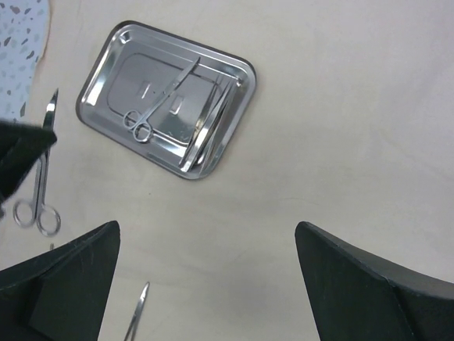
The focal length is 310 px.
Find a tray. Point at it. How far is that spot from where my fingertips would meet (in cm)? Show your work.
Where the fingertips would meet: at (207, 229), depth ≈ 14.9 cm
Tray: at (142, 58), depth ≈ 43.3 cm
Ahead = object depth - fingertip depth = 43.3 - 14.9 = 28.4 cm
Right of the fingertips ≈ -9.5 cm
Down from the fingertips ≈ -20.8 cm
Straight-line distance = √(ahead² + right² + down²) = √(28.4² + (-9.5)² + (-20.8)²) = 36.5 cm
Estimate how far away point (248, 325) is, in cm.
34.1
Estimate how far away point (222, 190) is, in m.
0.371
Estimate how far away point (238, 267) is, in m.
0.353
